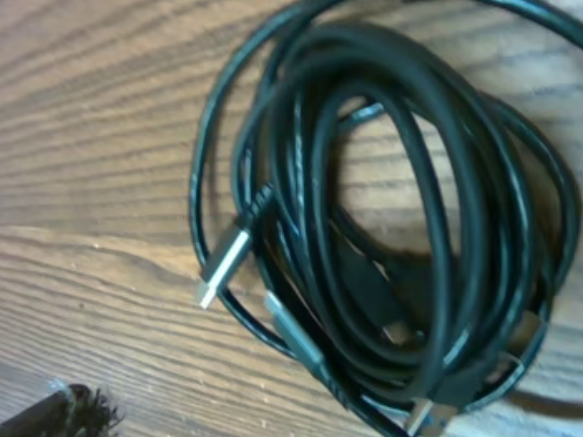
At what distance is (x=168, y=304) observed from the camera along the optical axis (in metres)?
0.224

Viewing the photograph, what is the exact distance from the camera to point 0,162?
0.897 feet

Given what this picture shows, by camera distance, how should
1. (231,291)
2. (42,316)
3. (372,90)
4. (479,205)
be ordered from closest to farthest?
1. (479,205)
2. (372,90)
3. (231,291)
4. (42,316)

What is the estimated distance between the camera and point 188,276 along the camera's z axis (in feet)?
0.710

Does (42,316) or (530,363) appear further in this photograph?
(42,316)

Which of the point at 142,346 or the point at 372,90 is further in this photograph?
the point at 142,346

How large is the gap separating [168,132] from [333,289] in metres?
0.097

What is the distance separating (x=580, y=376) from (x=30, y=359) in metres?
0.253

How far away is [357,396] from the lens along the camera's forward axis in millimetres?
157

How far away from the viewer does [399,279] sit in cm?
15.6

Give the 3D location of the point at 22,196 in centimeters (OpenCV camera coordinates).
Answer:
(-12.4, -1.0, 26.8)

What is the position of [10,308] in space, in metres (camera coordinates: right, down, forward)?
(-0.138, 0.045, 0.286)

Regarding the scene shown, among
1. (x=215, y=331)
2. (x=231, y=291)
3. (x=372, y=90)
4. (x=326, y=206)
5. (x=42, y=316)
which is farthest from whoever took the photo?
(x=42, y=316)

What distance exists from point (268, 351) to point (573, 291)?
0.356 feet

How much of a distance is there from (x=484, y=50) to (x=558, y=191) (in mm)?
44

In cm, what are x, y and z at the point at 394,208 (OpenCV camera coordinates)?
(3.2, -0.3, 16.4)

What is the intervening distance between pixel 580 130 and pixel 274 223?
9.2cm

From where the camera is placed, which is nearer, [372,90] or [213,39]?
[372,90]

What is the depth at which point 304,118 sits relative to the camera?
151 mm

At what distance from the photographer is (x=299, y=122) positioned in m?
0.152

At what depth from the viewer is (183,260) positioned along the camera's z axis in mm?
217

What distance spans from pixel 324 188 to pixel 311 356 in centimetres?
5.0

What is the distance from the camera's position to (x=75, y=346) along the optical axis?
0.262m
